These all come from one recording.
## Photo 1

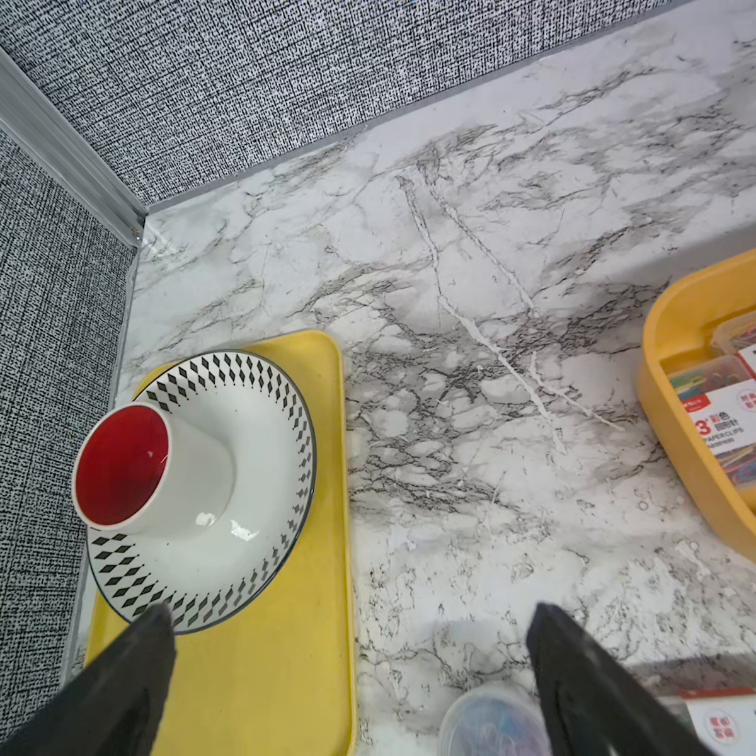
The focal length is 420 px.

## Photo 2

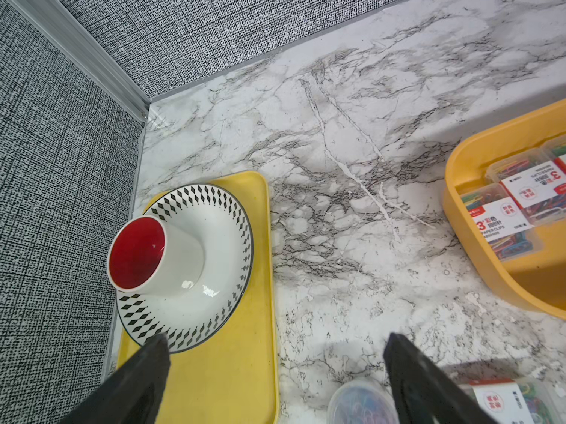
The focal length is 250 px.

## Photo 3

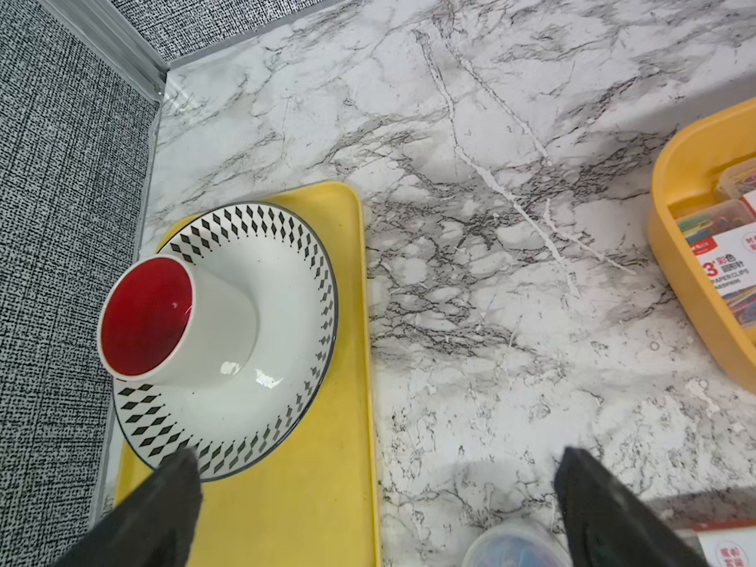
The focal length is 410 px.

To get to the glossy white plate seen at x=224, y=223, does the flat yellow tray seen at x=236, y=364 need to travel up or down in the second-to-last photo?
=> up
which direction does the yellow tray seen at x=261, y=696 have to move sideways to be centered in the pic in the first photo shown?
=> right
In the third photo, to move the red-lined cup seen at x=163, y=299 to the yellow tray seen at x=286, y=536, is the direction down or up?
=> down
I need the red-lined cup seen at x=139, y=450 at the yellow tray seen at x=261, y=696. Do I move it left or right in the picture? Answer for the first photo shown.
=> right
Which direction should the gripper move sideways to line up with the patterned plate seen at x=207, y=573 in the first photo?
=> left
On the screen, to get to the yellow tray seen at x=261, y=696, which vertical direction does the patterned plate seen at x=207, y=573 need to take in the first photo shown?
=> down
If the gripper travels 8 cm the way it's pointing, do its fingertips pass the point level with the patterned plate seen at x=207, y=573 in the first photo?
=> No.
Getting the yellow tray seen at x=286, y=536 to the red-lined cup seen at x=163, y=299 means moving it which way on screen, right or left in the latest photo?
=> left
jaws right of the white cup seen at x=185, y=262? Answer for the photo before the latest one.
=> Yes.
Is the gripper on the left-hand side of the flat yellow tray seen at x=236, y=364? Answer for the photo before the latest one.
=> No.
